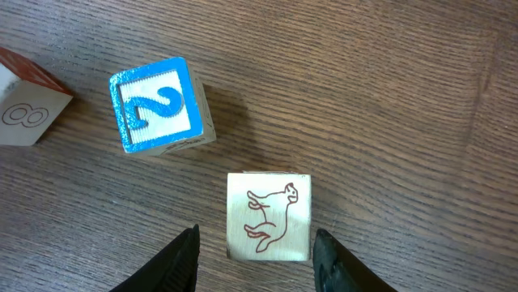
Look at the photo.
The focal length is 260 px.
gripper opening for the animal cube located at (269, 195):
3 centimeters
